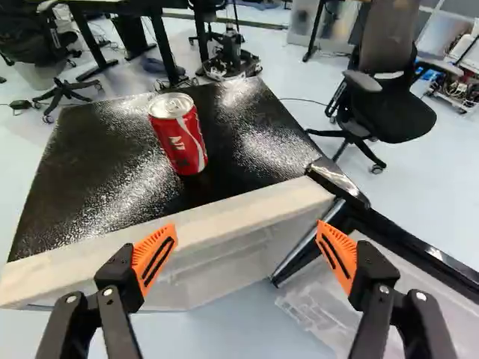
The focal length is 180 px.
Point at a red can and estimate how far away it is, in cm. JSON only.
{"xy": [180, 134], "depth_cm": 23.2}
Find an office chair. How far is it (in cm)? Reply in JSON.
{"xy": [389, 108], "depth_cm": 103.8}
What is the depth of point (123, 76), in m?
2.139
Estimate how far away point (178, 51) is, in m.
2.576
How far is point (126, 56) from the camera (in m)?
2.489
